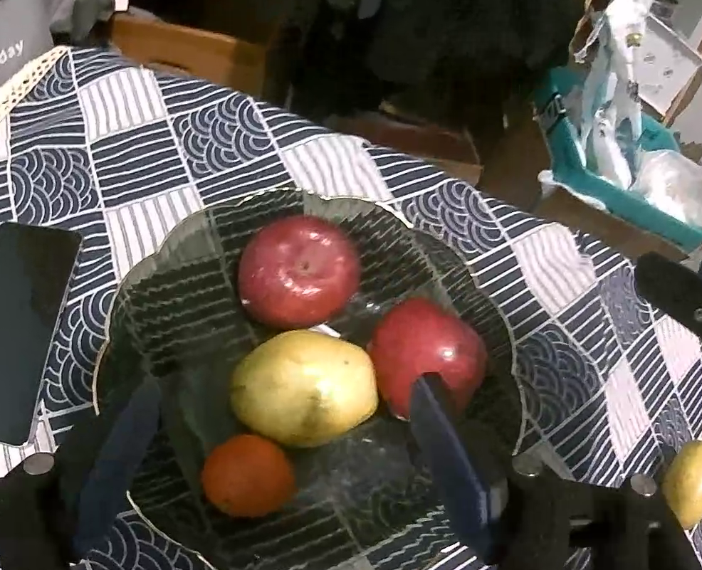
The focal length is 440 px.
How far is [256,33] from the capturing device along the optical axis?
2.193 ft

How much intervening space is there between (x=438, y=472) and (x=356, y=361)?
0.457ft

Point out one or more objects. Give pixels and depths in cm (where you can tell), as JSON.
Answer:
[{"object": "orange tangerine", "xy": [249, 474], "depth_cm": 19.6}, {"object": "yellow-green pear", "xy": [304, 387], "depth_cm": 21.4}, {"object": "blue-and-white patterned bench", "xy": [171, 152], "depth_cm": 32.3}, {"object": "scalloped glass bowl", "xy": [142, 280]}]

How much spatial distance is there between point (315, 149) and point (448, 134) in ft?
1.705

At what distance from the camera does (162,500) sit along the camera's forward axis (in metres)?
0.194

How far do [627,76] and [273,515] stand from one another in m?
0.648

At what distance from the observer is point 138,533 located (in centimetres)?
18.7

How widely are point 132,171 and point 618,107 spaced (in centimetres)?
63.6

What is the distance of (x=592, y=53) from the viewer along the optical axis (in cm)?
51.4

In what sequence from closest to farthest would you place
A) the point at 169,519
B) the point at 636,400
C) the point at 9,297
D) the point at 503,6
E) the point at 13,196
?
the point at 169,519
the point at 9,297
the point at 13,196
the point at 636,400
the point at 503,6

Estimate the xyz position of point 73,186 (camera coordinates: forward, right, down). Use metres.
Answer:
(0.284, -0.213, -0.076)

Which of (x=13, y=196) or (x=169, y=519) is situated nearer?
(x=169, y=519)

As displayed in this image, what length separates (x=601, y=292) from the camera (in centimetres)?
35.9

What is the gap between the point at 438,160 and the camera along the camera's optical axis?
733mm

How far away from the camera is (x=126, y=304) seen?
0.822 feet

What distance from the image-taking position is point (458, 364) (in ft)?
0.783

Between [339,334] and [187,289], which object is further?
[339,334]

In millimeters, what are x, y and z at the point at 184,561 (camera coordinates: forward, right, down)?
(186, -82, 150)
